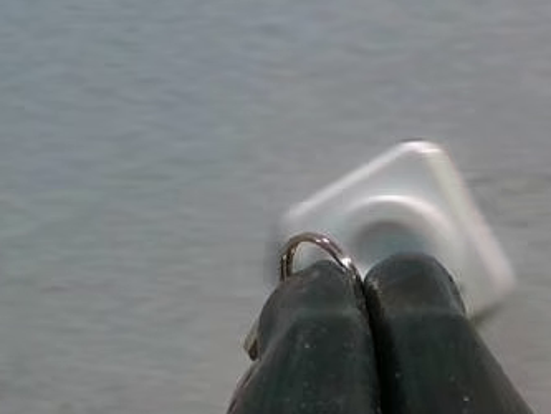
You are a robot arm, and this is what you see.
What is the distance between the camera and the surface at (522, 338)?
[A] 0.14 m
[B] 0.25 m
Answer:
A
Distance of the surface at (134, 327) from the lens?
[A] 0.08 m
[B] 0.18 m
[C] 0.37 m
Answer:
B
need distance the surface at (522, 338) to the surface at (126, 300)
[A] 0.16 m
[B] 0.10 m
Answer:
B
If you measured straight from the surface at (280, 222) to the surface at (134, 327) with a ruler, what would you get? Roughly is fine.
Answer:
0.05 m.
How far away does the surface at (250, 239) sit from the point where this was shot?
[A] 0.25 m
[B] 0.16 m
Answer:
B
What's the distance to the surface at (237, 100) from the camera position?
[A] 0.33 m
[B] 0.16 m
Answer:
B
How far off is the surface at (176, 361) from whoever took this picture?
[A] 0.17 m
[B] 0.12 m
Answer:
A
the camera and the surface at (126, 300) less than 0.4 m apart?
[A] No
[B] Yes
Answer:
B
